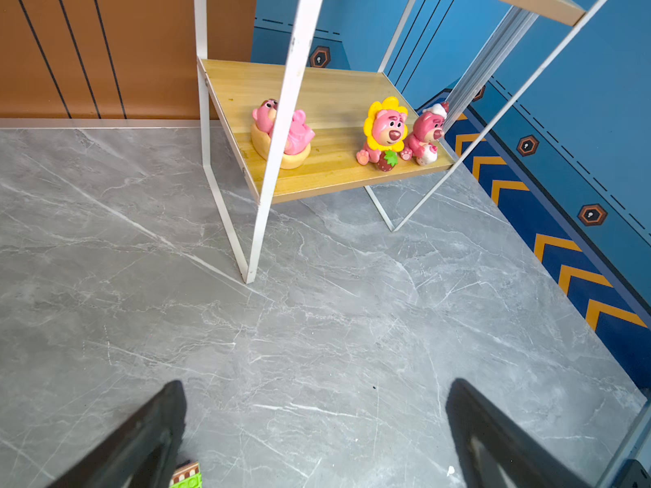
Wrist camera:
- How much deeper does pixel (79, 132) sit in the image than pixel (7, 295)?
- 11.6 cm
- So how far away from us is pixel (619, 326) in this picture?
- 59.1 cm
- Which would the camera see as farther away: pixel (269, 81) or pixel (221, 32)?
- pixel (221, 32)
- What's the camera's distance to pixel (149, 82)?
- 42.7 cm
- How far back from the lens is pixel (164, 391)?
- 8.5 cm
- Please determine how far apart pixel (164, 391) and pixel (619, 326) are.
- 84.2 cm
